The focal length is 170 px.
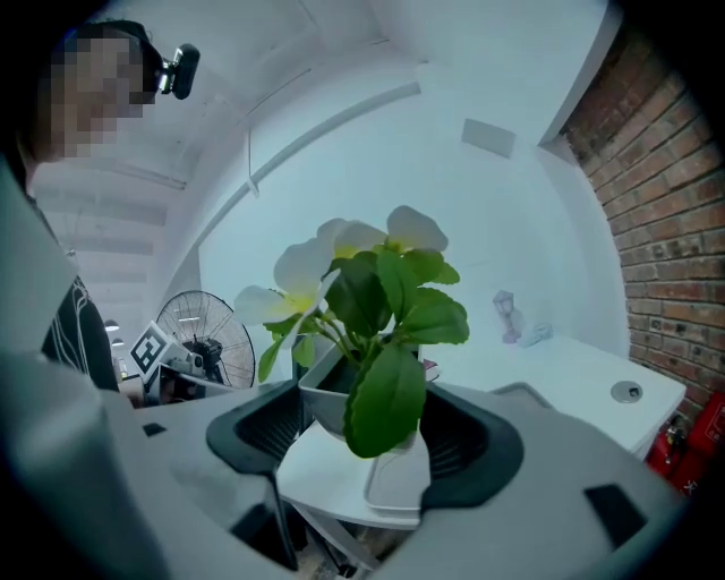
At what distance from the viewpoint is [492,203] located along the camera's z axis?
545 mm

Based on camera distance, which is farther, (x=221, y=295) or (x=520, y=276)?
(x=221, y=295)

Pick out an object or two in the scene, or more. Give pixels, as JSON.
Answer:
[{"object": "pot", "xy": [327, 400]}, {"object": "tray", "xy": [390, 486]}]

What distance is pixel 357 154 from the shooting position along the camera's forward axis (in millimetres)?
733

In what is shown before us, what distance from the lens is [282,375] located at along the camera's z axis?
3.035ft

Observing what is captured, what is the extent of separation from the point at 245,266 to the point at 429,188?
3.824 ft

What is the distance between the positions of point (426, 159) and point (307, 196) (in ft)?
2.04

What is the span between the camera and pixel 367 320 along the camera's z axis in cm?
9.5

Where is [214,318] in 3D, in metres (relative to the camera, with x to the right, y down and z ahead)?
(-0.915, 0.162, 0.861)

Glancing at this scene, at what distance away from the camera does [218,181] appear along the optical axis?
1.10 m

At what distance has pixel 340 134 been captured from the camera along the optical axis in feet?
2.50

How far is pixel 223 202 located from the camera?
1.05 metres

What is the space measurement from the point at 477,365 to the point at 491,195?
0.65m

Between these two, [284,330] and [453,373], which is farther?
[453,373]

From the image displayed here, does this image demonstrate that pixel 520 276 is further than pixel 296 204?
No

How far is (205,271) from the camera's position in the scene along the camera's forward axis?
4.031ft

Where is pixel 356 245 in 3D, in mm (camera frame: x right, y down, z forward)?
(-4, -30, 105)

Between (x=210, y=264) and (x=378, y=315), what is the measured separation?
5.747 feet
